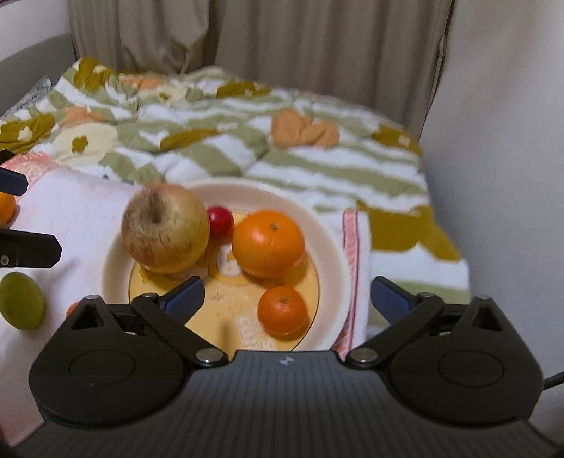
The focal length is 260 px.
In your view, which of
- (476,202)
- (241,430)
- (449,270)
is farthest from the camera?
(476,202)

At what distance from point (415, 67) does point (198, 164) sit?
1.076 metres

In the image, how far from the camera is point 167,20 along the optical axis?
91.0 cm

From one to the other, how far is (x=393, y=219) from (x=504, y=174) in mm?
392

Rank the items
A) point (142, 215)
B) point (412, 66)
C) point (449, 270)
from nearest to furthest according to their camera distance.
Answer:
point (142, 215)
point (449, 270)
point (412, 66)

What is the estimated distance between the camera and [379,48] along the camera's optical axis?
3.237 ft

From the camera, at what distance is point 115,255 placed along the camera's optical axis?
0.606ft

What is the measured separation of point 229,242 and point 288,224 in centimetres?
6.5

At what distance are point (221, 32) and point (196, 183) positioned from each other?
3.912 ft

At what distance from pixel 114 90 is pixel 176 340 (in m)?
1.149

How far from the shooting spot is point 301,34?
3.323ft

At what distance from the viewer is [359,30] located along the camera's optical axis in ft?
3.062

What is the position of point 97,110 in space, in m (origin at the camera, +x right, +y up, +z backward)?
(-0.714, 0.414, -0.744)

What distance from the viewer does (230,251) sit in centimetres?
23.2

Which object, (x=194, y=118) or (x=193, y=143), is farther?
(x=194, y=118)

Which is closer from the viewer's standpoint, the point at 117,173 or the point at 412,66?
the point at 117,173

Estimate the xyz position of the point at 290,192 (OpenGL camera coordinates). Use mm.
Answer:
(11, 59, -563)

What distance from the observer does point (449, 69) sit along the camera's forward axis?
0.787m

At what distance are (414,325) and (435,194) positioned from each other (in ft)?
3.224

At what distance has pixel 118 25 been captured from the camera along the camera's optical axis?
937 millimetres

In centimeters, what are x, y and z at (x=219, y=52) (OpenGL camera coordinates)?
(-33.4, 84.8, -111.2)

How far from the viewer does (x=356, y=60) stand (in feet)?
3.436

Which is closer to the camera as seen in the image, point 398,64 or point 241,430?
point 241,430
